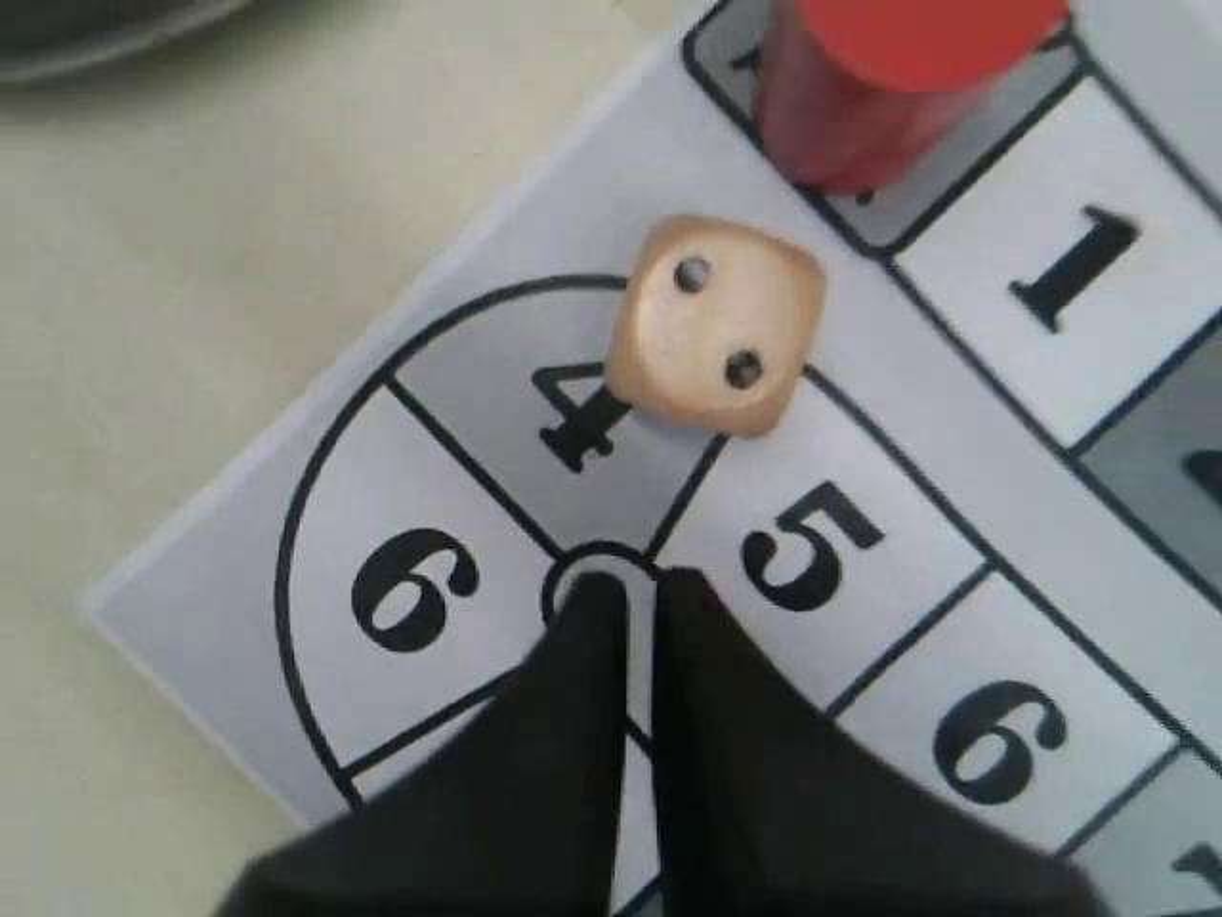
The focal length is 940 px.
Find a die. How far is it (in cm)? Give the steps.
Location: (722, 304)
Edge pixels: (684, 423), (749, 227)
Span in the image = sqrt((749 - 684)^2 + (423 - 227)^2) = 206 px
Physical span ≈ 3.1 cm
Depth = focal length * physical span / span in the image = 940 * 3.1 / 206 = 14.1 cm
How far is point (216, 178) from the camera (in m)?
0.17
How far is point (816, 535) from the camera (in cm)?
17.0
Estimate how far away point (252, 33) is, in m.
0.17
